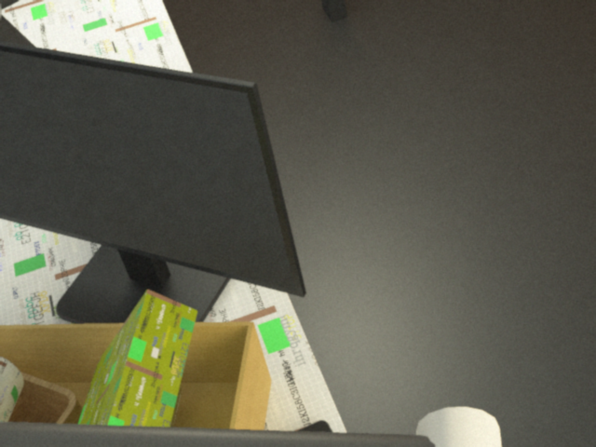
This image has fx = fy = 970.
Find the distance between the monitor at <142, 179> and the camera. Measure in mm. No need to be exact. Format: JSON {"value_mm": 1177}
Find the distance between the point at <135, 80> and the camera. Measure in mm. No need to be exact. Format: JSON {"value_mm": 1050}
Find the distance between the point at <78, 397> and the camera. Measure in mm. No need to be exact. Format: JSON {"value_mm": 1264}
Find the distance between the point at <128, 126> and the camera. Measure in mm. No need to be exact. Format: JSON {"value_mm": 1114}
